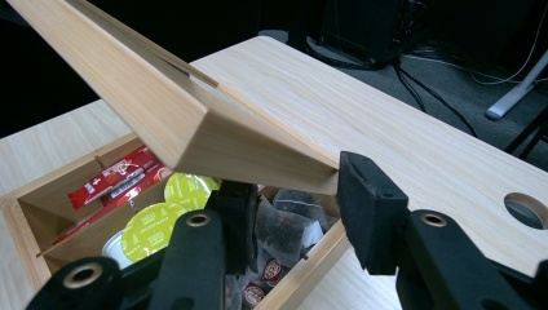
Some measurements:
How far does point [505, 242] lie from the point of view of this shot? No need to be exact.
Looks like 30 cm.
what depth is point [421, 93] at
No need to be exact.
Around 157 cm.
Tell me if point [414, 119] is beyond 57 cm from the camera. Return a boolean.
false
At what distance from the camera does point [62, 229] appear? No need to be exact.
I'd estimate 28 cm.
